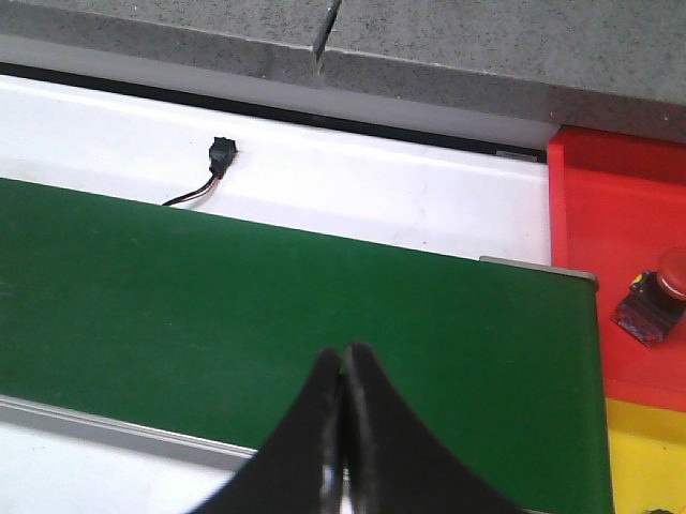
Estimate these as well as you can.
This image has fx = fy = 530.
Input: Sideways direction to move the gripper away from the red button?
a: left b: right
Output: a
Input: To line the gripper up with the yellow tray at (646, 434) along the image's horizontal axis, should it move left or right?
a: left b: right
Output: b
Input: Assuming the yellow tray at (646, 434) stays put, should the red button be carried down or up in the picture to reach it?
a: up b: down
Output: b
